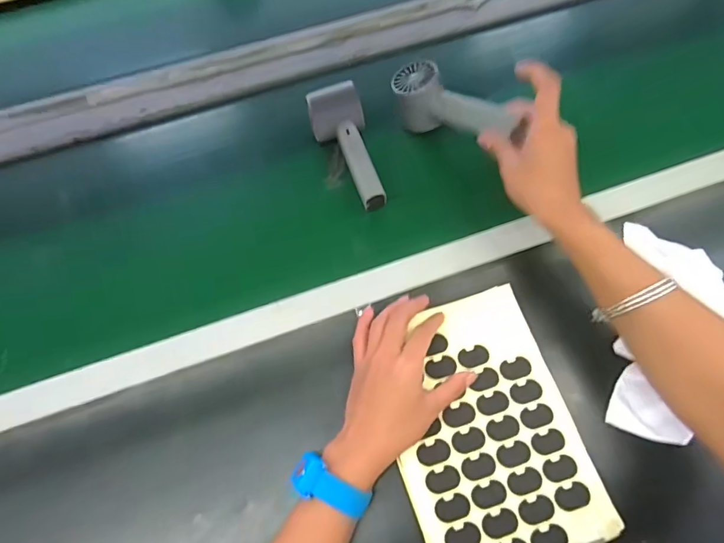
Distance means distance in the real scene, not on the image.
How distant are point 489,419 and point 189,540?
0.877ft

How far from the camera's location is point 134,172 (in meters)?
0.60

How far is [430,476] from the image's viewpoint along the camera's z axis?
1.243 feet

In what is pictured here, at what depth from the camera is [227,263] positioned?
742 mm

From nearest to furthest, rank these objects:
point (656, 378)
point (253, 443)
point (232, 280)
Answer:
point (656, 378) → point (253, 443) → point (232, 280)

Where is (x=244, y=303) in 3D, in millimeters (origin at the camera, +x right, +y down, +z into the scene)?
(-200, 55, 769)

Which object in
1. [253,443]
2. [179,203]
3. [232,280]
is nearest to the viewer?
[253,443]

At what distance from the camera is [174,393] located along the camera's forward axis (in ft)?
1.34

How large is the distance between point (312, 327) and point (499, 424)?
0.627 feet

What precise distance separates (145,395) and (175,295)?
0.979ft

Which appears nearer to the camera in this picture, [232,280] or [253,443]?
[253,443]

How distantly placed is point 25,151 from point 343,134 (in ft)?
1.31

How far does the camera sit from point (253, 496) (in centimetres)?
37.7

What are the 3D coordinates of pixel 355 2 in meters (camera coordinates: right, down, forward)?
(-0.019, -0.814, 1.359)

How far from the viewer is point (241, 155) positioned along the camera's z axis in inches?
27.55

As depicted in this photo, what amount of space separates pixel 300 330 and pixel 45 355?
0.32 meters

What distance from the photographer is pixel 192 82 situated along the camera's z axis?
22.76 inches

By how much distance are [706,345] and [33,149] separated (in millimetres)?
723

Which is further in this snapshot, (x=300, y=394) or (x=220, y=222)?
(x=220, y=222)

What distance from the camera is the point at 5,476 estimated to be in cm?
37.8

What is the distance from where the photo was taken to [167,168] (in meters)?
0.64

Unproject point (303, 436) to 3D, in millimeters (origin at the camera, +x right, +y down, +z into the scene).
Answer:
(-52, 146, 399)

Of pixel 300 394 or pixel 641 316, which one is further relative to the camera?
pixel 300 394
